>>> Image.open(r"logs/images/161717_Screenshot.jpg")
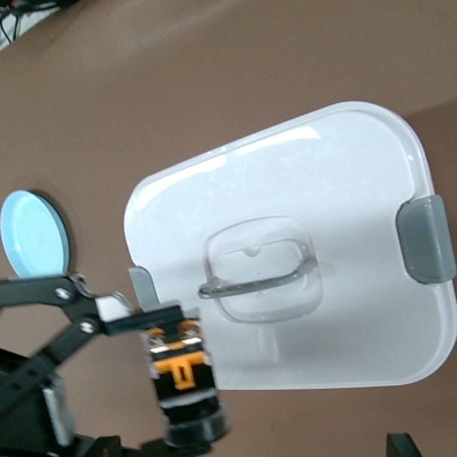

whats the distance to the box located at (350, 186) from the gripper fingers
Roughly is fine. 239 millimeters
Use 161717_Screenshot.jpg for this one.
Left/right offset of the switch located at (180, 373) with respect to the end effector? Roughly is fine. 43 millimeters left
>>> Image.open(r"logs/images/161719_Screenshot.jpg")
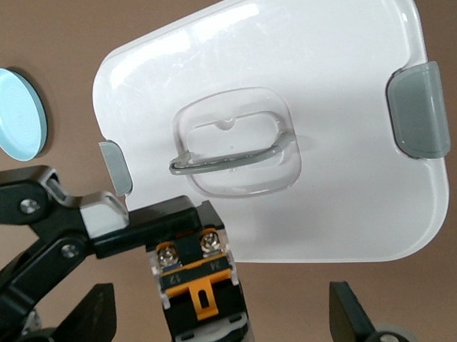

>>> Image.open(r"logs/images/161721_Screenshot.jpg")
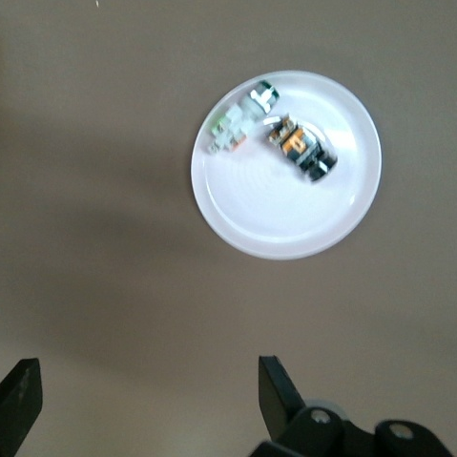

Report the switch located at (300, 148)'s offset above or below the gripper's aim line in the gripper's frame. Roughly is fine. 114 millimeters up
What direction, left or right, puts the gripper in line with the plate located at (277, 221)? Right
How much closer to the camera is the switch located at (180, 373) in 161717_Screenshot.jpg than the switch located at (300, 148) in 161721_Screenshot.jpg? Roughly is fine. 109 millimeters
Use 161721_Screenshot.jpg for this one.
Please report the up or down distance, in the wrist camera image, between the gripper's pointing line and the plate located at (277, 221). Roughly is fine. 41 millimeters up
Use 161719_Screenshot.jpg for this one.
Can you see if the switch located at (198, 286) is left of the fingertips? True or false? True
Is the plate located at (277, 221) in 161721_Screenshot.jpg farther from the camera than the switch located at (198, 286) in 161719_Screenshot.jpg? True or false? True
